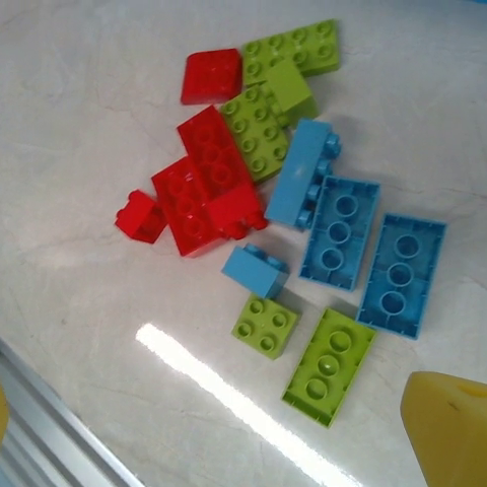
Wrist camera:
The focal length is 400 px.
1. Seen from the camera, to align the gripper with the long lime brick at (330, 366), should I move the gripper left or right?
right
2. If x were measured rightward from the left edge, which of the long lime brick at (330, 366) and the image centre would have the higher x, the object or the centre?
the object
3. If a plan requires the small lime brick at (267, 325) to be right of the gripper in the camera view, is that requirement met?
yes
